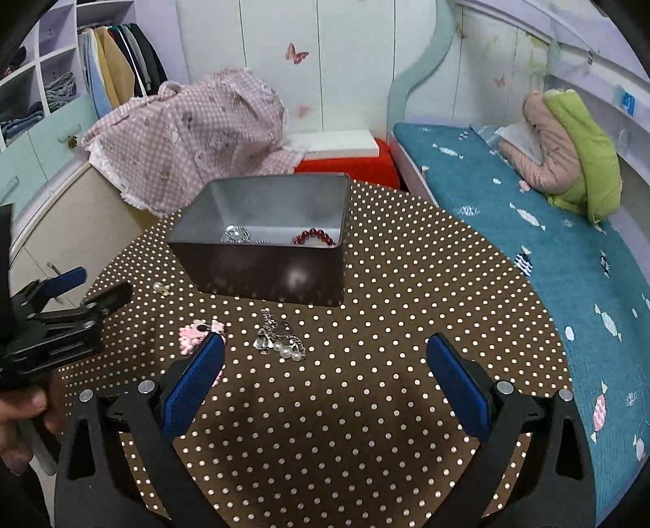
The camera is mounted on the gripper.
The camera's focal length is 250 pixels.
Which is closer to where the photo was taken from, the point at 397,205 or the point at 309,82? Closer: the point at 397,205
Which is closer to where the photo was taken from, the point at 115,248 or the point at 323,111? Closer: the point at 115,248
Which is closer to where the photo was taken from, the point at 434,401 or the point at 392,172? Closer: the point at 434,401
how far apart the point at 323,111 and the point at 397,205 Approximately 123.5 cm.
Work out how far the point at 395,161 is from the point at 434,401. My estimate is 130.6 cm.
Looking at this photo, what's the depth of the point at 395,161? 123.5 cm, roughly.
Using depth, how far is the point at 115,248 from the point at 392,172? Somewhere around 131.8 cm.
